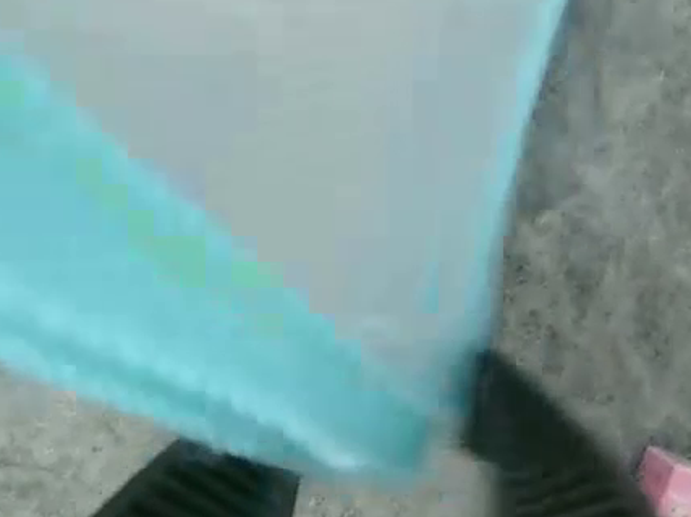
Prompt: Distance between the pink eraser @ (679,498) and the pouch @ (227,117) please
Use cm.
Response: Around 14.9 cm, point to point.

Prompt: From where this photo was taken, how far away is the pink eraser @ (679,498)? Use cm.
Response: The camera is 18.5 cm from the pink eraser @ (679,498).

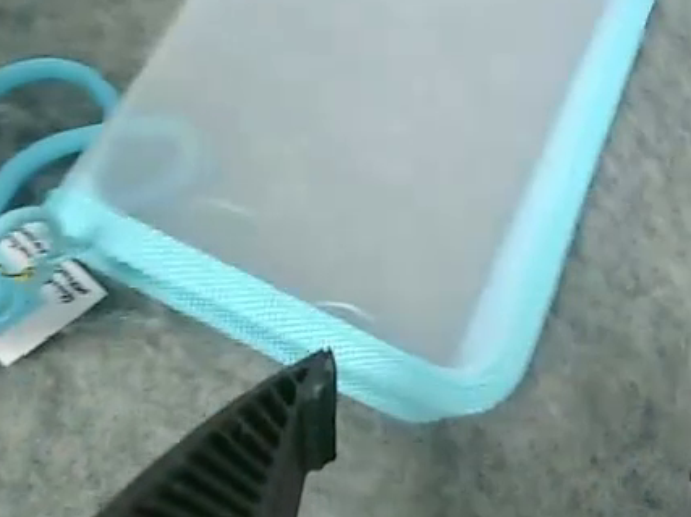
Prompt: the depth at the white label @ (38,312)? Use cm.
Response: 19.5 cm.

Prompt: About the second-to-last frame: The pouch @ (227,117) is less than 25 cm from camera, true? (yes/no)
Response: Yes

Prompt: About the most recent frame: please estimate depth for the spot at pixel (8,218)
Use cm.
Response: The depth is 18.0 cm.

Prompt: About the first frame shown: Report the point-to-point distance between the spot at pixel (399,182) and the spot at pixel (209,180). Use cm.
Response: approx 4.2 cm

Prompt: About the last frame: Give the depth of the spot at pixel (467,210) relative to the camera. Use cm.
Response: It's roughly 22.2 cm from the lens.

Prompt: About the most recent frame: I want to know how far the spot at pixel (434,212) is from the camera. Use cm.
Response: The camera is 22.0 cm from the spot at pixel (434,212).

